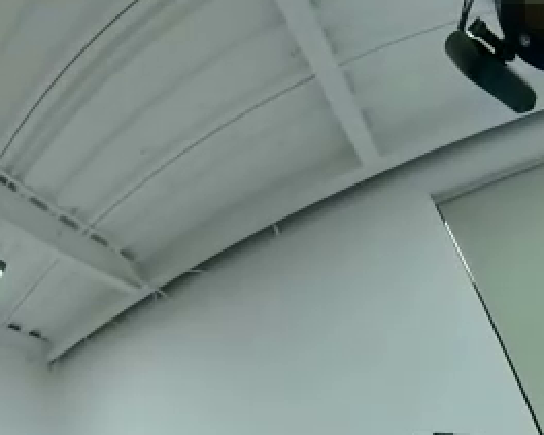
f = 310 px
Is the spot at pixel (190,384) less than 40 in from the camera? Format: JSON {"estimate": false}
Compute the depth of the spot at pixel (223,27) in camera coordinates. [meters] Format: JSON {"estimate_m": 1.393}
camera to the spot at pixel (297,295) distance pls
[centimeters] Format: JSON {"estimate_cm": 171.6}
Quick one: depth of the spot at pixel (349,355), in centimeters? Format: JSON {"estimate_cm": 134.7}
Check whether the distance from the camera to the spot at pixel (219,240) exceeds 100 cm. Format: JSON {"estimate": true}
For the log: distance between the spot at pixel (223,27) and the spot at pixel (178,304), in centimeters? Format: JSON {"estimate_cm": 174.2}
